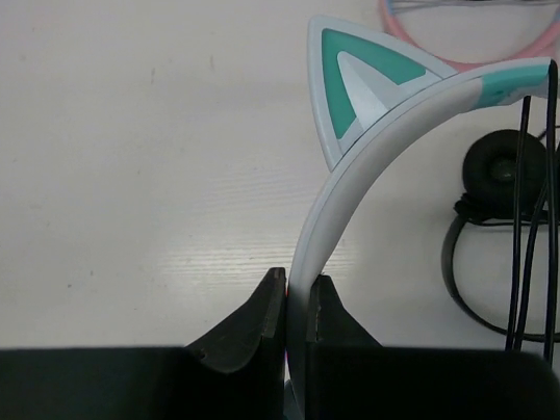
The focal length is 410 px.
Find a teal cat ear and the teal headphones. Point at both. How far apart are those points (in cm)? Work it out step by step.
Teal cat ear: pixel (364, 72), depth ≈ 13.4 cm
Teal headphones: pixel (383, 93), depth ≈ 13.3 cm
Difference in the image plane ≈ 0.9 cm
Depth difference = 13.4 - 13.3 = 0.1 cm
Total distance = sqrt(difference in the image plane^2 + depth difference^2) = sqrt(0.9^2 + 0.1^2) = 0.9 cm
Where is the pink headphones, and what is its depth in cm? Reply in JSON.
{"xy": [542, 46], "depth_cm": 35.2}
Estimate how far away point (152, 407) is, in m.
0.03
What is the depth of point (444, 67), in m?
0.13
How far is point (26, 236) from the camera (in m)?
0.41
